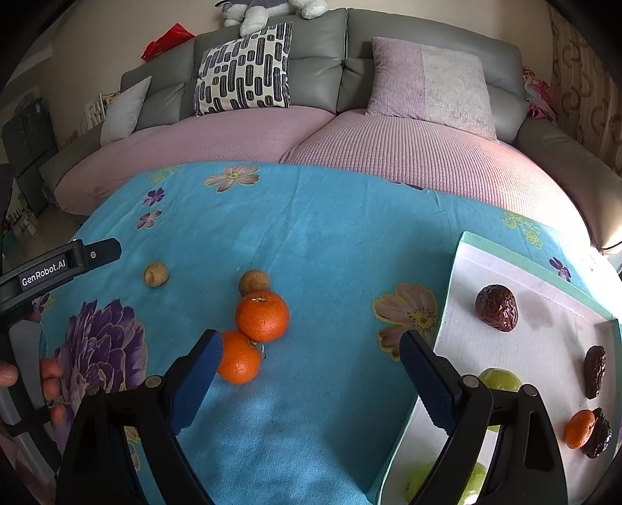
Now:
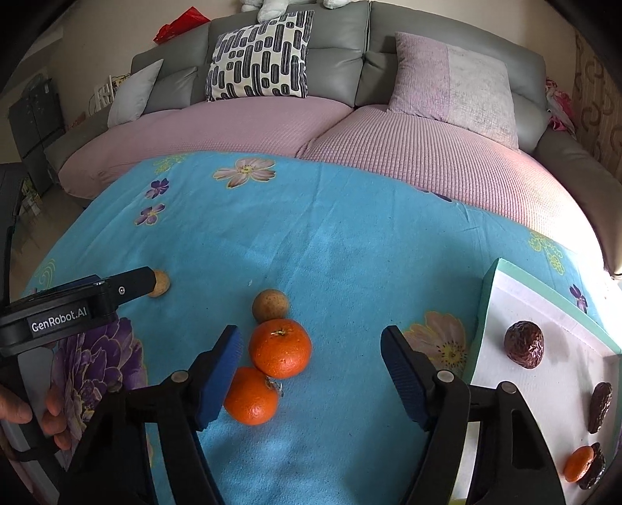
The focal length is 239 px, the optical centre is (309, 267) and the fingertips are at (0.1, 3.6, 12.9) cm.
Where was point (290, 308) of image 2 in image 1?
[272, 286]
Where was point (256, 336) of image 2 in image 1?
[240, 304]
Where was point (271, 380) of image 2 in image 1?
[254, 342]
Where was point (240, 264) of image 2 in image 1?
[228, 254]
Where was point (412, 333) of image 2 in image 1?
[383, 302]
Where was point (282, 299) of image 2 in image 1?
[264, 276]
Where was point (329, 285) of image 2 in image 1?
[306, 265]
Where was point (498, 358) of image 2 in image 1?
[472, 322]
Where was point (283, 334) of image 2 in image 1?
[263, 300]
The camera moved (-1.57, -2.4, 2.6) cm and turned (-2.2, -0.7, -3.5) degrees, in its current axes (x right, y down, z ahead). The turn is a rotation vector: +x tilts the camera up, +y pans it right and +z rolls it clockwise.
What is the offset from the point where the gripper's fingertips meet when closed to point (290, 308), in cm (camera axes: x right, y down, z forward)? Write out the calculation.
Same point in image 1: (272, 286)
Lens distortion: small
Without the rotation = (272, 286) rotated by (2.2, 0.7, 3.5) degrees = (274, 275)
Parallax in y = 275 − 308 = -33 px
Pixels from centre = 275 − 267 = 8 px
Depth = (focal length × move down − pixels from centre × move ahead) / parallax = (239 × (-2.4) − 8 × 2.6) / (-33) = (-573.6 − 20.8) / (-33) = -594.4 / (-33) = 18.0 cm
Right of the camera = (x − centre x) × depth / focal length = (290 − 309) × 18.0 / 239 = -1.4 cm
Down from the camera = (y − centre y) × depth / focal length = (308 − 267) × 18.0 / 239 = 3.1 cm
From the fingertips = (right, down, depth) − fingertips = (-1.4, 3.1, 18.0) − (0.1, 3.6, 12.9) = (-1.5, -0.5, 5.1) cm
Between the fingers? no
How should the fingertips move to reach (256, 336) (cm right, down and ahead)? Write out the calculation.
Same point in image 1: (240, 304)
Lens distortion: small
Without the rotation = (240, 304) rotated by (2.2, 0.7, 3.5) degrees = (242, 290)
Parallax in y = 290 − 336 = -46 px
Pixels from centre = 290 − 267 = 23 px
Depth = (focal length × move down − pixels from centre × move ahead) / parallax = (239 × (-2.4) − 23 × 2.6) / (-46) = (-573.6 − 59.8) / (-46) = -633.4 / (-46) = 13.8 cm
Right of the camera ≈ -3.2 cm
Down from the camera ≈ 4.2 cm
From the fingertips = (right, down, depth) − fingertips = (-3.2, 4.2, 13.8) − (0.1, 3.6, 12.9) = (-3.3, 0.6, 0.9) cm
Between the fingers? maybe
